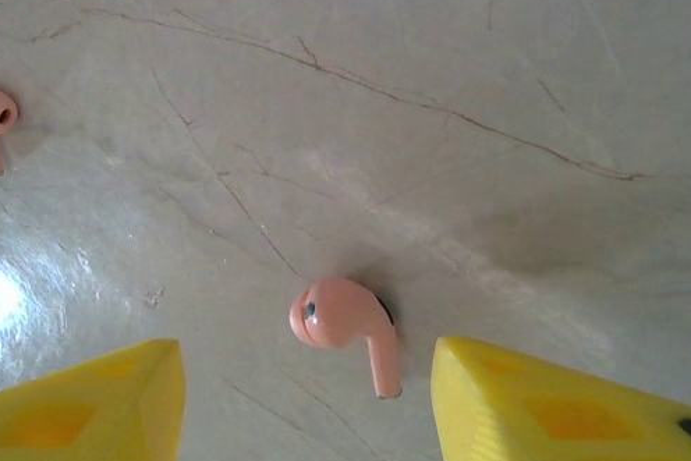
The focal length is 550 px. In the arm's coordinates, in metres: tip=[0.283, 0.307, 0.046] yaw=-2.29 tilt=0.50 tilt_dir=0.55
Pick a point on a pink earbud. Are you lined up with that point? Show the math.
Pink earbud: at (339, 311)
Where the gripper would land: (373, 278)
Gap right in the image ≈ -0.004 m
Gap up in the image ≈ -0.005 m
Image right, in the arm's axes = (cos(yaw), sin(yaw)) = (cos(-2.29), sin(-2.29)) = (-0.659, -0.752)
Image up, in the arm's axes = (-sin(yaw), cos(yaw)) = (0.752, -0.659)
Move = gap right · image right + gap up · image up = -0.004 · (-0.659, -0.752) + (-0.005) · (0.752, -0.659) = (-0.001, 0.006) m
New position = tip + move = (0.283, 0.307) + (-0.001, 0.006) = (0.282, 0.313) m
Distance to move = √((-0.001)² + 0.006²) = 0.006 m
Lined up (within 0.02 m)? 0.006 < 0.02, so yes
